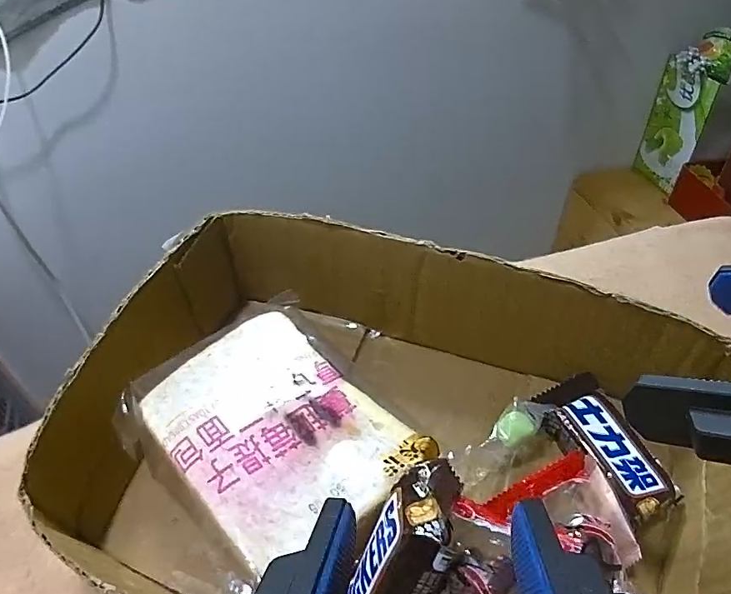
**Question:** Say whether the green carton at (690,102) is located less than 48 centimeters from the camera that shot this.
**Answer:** No.

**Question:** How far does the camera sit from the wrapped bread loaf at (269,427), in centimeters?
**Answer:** Estimated at 18.2 centimeters.

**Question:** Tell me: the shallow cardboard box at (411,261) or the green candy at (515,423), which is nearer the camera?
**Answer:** It looks like the green candy is nearer.

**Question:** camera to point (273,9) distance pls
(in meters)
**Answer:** 0.497 meters from the camera.

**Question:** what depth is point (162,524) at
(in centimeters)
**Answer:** Estimated at 19.4 centimeters.

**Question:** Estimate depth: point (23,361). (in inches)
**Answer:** Maybe 26.2 inches.

